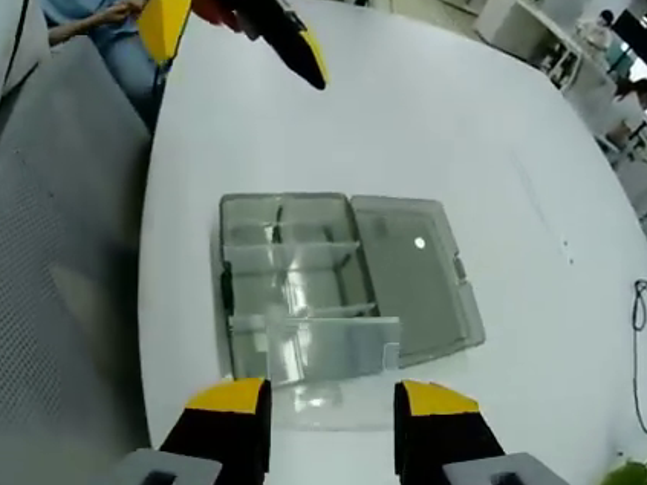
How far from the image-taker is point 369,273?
0.273m

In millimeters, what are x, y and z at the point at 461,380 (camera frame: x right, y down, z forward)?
(140, 142, 290)

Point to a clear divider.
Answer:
[311, 351]

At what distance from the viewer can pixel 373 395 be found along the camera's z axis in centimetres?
26.5

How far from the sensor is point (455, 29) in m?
2.807

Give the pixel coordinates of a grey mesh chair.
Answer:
(40, 279)

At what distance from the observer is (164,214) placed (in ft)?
0.959

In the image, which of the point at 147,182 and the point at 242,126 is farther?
the point at 242,126

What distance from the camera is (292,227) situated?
12.38 inches

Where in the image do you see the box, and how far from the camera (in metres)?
(337, 276), 0.307 metres

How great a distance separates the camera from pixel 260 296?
0.281 metres

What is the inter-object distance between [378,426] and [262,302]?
0.153 meters

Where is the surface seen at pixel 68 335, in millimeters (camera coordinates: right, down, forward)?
(-204, 75, 191)

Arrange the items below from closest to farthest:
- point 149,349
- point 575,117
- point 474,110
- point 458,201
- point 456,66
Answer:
point 149,349 → point 458,201 → point 474,110 → point 456,66 → point 575,117

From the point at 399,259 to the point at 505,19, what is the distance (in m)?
3.912

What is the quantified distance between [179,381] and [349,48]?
1.916 ft

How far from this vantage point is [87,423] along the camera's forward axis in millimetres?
165

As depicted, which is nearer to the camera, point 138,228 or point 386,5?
point 138,228

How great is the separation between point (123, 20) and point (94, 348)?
102.8cm

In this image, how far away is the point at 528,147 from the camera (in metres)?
0.543
